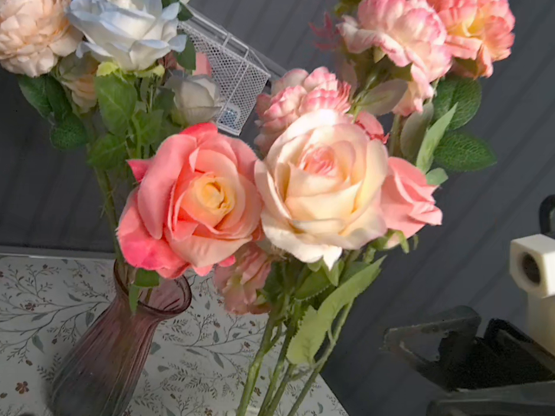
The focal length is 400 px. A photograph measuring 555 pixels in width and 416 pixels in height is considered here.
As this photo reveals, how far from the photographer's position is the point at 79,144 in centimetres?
32.5

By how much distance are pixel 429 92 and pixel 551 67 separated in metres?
0.69

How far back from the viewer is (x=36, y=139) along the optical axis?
0.59 meters

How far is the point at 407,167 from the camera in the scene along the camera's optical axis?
27.0 centimetres

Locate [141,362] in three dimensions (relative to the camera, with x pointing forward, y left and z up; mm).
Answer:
(475, 170, -178)

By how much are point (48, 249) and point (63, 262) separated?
6.6 cm

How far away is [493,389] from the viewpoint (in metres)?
0.25

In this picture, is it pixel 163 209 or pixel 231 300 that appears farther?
pixel 231 300

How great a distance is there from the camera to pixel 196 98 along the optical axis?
406 millimetres

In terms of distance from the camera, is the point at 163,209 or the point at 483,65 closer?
the point at 163,209

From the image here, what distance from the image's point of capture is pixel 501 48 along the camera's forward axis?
0.29m

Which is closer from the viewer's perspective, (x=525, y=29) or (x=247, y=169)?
(x=247, y=169)

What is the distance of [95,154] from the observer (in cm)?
30.0

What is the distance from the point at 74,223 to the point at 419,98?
0.68 metres

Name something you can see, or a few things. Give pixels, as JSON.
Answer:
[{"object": "dark glass vase", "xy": [111, 363]}]

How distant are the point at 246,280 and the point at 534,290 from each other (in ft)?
0.62

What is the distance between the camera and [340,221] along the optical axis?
19.9cm

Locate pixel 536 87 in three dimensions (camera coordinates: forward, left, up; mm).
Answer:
(777, -464, 205)
